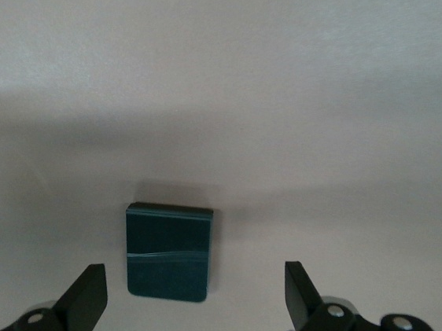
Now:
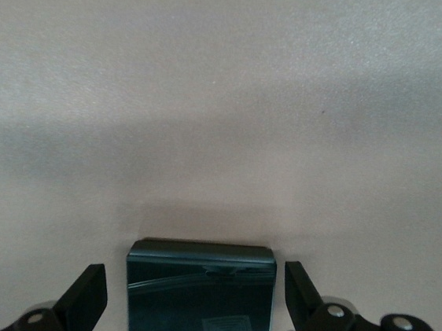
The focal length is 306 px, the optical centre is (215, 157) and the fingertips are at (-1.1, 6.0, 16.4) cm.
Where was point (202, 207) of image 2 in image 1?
[174, 184]
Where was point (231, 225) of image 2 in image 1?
[192, 196]
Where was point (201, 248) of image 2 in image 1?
[173, 209]
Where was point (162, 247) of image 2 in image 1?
[149, 207]
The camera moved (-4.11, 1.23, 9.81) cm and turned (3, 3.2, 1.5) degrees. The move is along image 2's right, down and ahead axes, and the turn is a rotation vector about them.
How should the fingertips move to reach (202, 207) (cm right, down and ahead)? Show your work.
Same point in image 1: (174, 184)
Lens distortion: small
With the camera's turn undone = (174, 184) rotated by (-3, -3.2, -1.5) degrees = (157, 202)
Disparity in x = 157 - 202 = -45 px
Pixels from centre = 157 - 215 = -58 px
Depth = (focal length · move right - pixels from centre · move ahead) / disparity = (306 · (-4.11) - (-58) · 9.81) / (-45) = (-1257.66 - (-568.98)) / (-45) = -688.68 / (-45) = 15.3 cm
Right of the camera = (x - centre x) · depth / focal length = (202 - 215) · 15.3 / 306 = -0.7 cm
Down from the camera = (y - centre y) · depth / focal length = (207 - 157) · 15.3 / 306 = 2.5 cm
Offset = (right, down, depth) - fingertips = (-0.7, 2.5, 15.3) - (-1.1, 6.0, 16.4) = (0.4, -3.5, -1.1) cm
Between the fingers? no
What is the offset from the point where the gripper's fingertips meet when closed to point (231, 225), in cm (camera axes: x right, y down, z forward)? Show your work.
Same point in image 1: (192, 196)
Lens distortion: small
With the camera's turn undone = (192, 196) rotated by (-3, -3.2, -1.5) degrees = (176, 214)
Disparity in x = 176 - 231 = -55 px
Pixels from centre = 176 - 215 = -39 px
Depth = (focal length · move right - pixels from centre · move ahead) / disparity = (306 · (-4.11) - (-39) · 9.81) / (-55) = (-1257.66 - (-382.59)) / (-55) = -875.07 / (-55) = 15.9 cm
Right of the camera = (x - centre x) · depth / focal length = (231 - 215) · 15.9 / 306 = 0.8 cm
Down from the camera = (y - centre y) · depth / focal length = (225 - 157) · 15.9 / 306 = 3.5 cm
Offset = (right, down, depth) - fingertips = (0.8, 3.5, 15.9) - (-1.1, 6.0, 16.4) = (1.9, -2.5, -0.5) cm
Between the fingers? no
